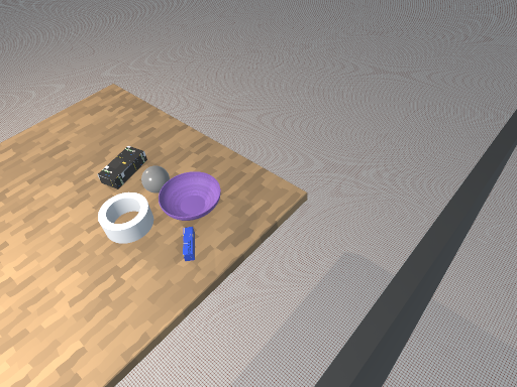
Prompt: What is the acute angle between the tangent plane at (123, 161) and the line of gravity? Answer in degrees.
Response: 89

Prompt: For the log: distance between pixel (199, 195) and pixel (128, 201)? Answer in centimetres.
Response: 16.4

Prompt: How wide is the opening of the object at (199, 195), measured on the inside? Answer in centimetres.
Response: 14.1

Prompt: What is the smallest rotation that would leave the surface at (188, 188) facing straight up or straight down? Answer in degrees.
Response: 29

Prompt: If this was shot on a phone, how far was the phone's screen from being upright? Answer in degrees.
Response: 47

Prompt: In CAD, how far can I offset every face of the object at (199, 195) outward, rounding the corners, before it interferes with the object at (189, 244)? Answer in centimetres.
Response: 1.6

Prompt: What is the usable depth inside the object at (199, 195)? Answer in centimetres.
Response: 3.9

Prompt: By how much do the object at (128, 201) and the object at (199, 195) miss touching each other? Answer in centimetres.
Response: 2.3

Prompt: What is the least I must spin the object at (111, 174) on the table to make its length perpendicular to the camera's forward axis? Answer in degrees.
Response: 63

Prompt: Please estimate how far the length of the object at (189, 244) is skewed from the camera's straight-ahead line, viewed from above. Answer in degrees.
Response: 3

